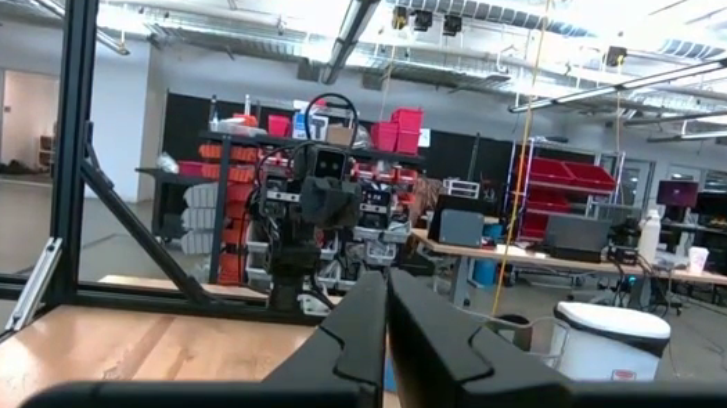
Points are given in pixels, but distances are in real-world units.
[request] Find the distance between the point at column 135, row 119 and the point at column 479, row 36. A rough figure will do.
[reply] About 383 cm.
[request] Find the distance between the point at column 18, row 47 and the point at column 119, row 238. A rough figure will do.
[reply] About 255 cm.
[request] Find the distance between the point at column 565, row 340 and the point at column 377, row 65. A rough figure will do.
[reply] About 369 cm.
